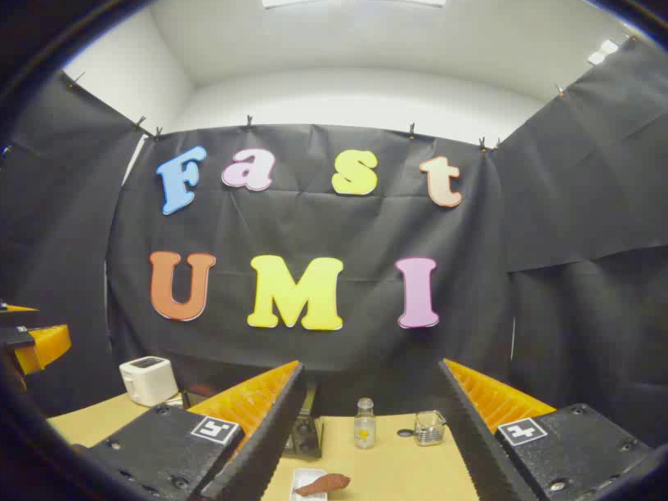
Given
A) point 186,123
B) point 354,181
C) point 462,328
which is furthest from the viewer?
point 186,123

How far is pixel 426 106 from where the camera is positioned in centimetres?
161.0

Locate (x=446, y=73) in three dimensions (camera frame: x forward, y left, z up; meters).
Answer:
(1.786, -0.977, 1.939)

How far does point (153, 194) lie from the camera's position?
38.25 inches

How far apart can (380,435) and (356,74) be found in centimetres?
258.7

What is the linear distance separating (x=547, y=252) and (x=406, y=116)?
1387 millimetres

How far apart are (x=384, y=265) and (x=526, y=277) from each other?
584 mm

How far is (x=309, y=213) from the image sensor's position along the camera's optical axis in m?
1.03

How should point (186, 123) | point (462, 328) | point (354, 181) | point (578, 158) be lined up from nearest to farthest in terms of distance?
point (578, 158) < point (462, 328) < point (354, 181) < point (186, 123)

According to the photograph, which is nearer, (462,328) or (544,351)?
(544,351)

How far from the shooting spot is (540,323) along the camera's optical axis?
705mm

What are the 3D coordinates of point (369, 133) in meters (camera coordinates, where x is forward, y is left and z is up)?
(1.152, -0.156, 0.644)

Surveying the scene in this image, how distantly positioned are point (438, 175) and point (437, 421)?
1.10 m

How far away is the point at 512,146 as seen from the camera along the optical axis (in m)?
0.96

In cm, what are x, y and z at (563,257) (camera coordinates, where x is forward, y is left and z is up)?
(64.2, -77.4, -1.7)

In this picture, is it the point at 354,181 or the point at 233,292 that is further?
the point at 354,181

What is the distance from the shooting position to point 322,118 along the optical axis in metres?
1.22

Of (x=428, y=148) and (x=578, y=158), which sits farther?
(x=428, y=148)

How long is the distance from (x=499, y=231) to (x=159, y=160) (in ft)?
5.41

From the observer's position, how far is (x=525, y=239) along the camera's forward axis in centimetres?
86.4

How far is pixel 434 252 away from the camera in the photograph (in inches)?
38.91

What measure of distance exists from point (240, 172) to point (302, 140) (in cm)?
32.6

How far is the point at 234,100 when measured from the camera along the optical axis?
1.67 meters
